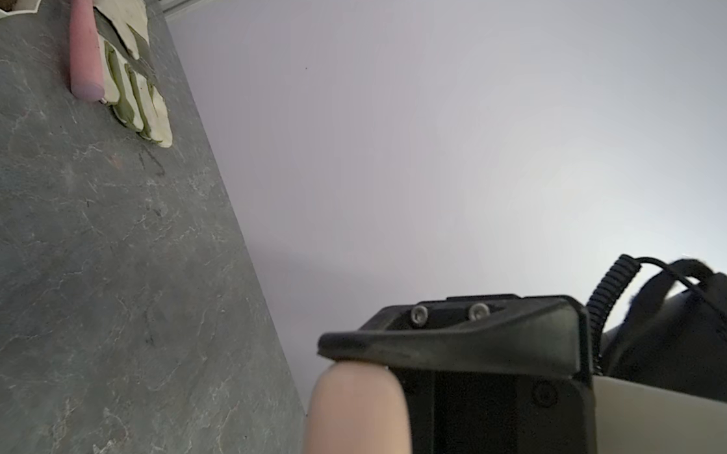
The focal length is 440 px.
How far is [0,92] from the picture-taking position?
28.8 centimetres

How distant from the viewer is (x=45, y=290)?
0.261 metres

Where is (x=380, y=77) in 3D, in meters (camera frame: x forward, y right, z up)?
(0.774, 0.027, 0.236)

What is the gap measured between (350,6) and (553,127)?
0.393 m

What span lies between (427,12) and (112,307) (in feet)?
2.208

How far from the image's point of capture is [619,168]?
2.520 ft

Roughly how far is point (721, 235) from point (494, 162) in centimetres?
39.1

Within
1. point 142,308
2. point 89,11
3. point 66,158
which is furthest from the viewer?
point 89,11

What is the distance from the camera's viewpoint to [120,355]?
307 mm

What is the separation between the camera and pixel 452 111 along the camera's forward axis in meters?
0.772

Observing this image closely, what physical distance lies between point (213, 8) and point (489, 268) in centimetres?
63.9

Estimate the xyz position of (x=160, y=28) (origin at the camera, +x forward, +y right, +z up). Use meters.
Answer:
(0.680, -0.315, 0.284)

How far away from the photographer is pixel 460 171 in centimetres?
77.0

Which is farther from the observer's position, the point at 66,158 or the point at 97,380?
the point at 66,158

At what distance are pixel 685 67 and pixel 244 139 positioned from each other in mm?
742

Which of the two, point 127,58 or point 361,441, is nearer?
point 361,441

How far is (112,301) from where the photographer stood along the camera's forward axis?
1.052 ft

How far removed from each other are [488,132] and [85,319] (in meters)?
0.662

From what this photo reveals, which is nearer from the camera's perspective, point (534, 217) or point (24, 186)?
point (24, 186)

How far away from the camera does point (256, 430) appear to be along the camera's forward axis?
1.614ft

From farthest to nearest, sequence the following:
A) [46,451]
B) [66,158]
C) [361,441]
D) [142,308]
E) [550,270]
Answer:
[550,270]
[142,308]
[66,158]
[46,451]
[361,441]

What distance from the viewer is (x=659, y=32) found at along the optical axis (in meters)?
0.773

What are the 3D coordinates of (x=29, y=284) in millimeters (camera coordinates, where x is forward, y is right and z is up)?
(250, -202, -33)
